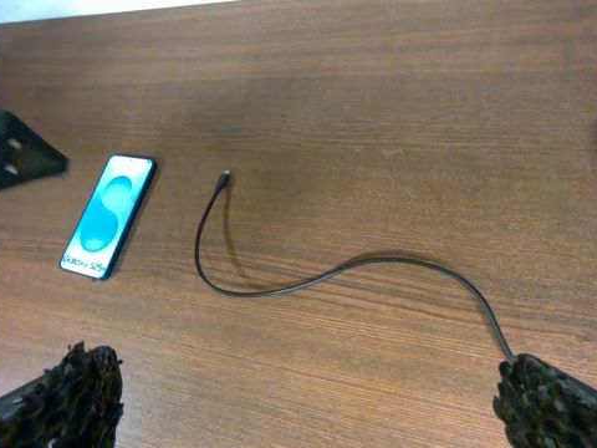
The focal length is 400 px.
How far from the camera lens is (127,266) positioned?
475mm

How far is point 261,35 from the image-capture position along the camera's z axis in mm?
558

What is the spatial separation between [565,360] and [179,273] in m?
0.376

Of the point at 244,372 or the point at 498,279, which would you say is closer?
the point at 498,279

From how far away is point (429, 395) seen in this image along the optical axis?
1.092 feet

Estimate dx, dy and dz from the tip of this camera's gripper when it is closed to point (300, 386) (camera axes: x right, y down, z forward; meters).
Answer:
(-0.002, 0.113, 0.273)

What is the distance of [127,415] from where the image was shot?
0.407 metres

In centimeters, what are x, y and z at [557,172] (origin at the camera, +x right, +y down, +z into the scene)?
(24.6, -4.9, 36.9)

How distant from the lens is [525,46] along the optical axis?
43.0 cm

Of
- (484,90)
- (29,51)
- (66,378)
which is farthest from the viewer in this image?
(29,51)

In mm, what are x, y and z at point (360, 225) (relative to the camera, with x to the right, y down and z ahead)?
(63, 2, 408)

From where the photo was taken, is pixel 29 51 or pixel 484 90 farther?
pixel 29 51

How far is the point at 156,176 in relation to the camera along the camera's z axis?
51.6 cm

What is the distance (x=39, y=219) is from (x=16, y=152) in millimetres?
230

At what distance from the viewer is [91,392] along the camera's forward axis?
8.5 centimetres

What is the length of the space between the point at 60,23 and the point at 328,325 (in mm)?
716

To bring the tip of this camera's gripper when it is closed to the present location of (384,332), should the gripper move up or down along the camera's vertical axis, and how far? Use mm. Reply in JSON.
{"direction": "down", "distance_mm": 64}

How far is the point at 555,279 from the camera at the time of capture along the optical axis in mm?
336

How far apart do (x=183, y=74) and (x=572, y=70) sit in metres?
0.482

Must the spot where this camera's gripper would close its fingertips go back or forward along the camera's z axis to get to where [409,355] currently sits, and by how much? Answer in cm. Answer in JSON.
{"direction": "forward", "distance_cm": 25.4}

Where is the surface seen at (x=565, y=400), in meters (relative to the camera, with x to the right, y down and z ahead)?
(0.050, 0.033, 0.072)

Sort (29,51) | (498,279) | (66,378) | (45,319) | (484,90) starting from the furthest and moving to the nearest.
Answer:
(29,51), (45,319), (484,90), (498,279), (66,378)

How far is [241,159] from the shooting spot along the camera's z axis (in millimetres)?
486

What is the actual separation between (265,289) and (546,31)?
16.35 inches

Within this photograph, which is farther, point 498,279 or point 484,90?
point 484,90

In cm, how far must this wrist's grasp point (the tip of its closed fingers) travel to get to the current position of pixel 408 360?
28.2

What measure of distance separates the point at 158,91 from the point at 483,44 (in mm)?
427
